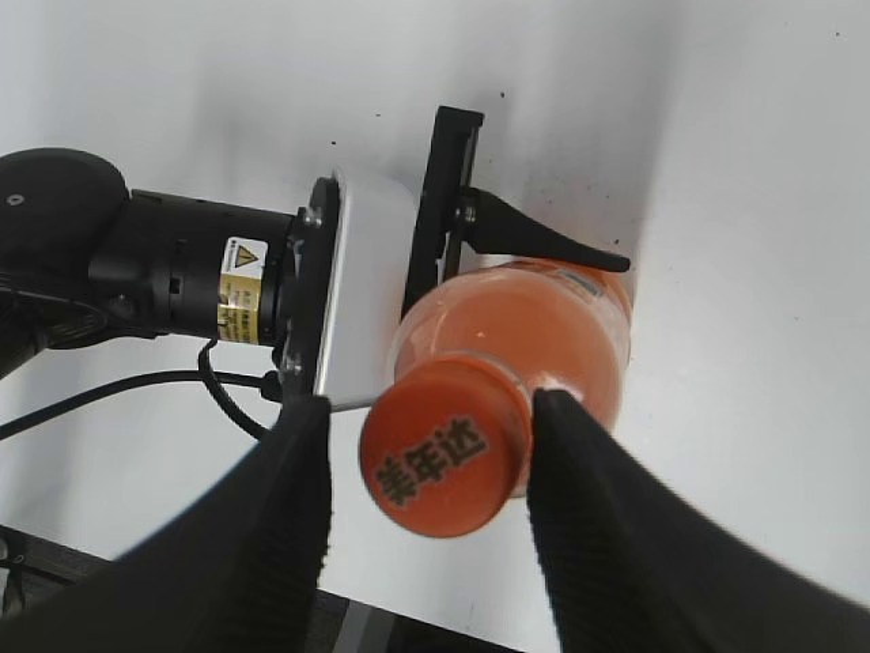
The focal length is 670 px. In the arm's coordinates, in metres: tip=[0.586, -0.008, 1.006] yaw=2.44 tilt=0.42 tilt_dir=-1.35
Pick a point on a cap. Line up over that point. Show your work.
Cap: pixel (428, 470)
Going straight down, the gripper lands at: (431, 442)
Error right in the image: about 0.002 m
Error up in the image: about -0.001 m
Image right, in the arm's axes = (cos(yaw), sin(yaw)) = (cos(2.44), sin(2.44)) = (-0.764, 0.645)
Image up, in the arm's axes = (-sin(yaw), cos(yaw)) = (-0.645, -0.764)
Move = error right * image right + error up * image up = 0.002 * (-0.764, 0.645) + (-0.001) * (-0.645, -0.764) = (-0.001, 0.002) m
Goal = tip + move = (0.586, -0.008) + (-0.001, 0.002) = (0.585, -0.006) m
Distance to move = sqrt((-0.001)^2 + 0.002^2) = 0.002 m
Lined up before the move (within 0.02 m)? 0.002 < 0.02, so yes
